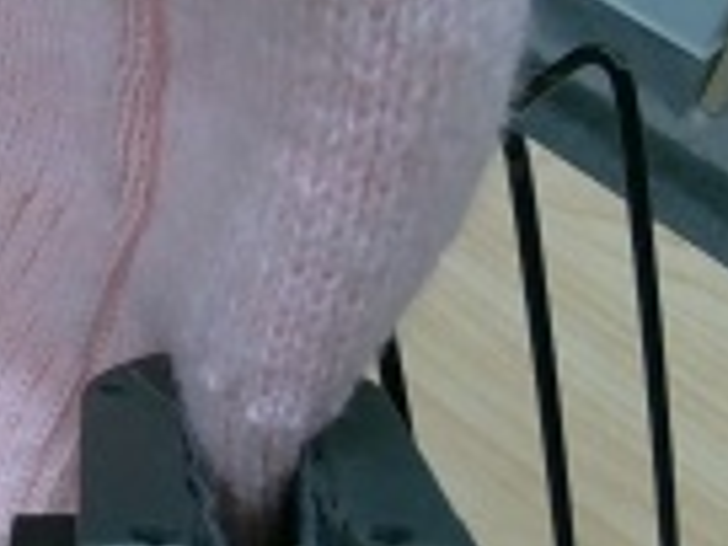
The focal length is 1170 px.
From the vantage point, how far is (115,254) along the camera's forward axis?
0.120 m

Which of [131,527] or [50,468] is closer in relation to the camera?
[131,527]

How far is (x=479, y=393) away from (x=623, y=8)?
1229 mm

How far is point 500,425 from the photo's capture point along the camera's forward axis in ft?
1.214

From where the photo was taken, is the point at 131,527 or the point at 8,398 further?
the point at 8,398

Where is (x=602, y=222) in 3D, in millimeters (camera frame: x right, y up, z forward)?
(82, 17, 444)

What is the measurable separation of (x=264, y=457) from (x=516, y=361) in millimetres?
304

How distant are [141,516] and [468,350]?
1.028 feet

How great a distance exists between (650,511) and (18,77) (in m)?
0.280

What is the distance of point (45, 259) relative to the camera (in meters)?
0.128

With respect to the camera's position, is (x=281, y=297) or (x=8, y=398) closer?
(x=281, y=297)

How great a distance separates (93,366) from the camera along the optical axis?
0.418 ft

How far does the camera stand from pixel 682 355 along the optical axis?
404 millimetres

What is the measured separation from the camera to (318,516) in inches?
3.36

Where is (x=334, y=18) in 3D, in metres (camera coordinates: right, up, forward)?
(-0.002, 0.017, 0.081)

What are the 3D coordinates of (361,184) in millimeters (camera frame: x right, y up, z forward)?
(-1, 6, 85)

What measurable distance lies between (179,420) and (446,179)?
0.095ft

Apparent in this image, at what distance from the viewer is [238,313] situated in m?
0.089

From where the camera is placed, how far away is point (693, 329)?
414mm

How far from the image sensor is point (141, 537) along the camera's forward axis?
7.7cm

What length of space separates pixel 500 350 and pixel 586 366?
27 mm
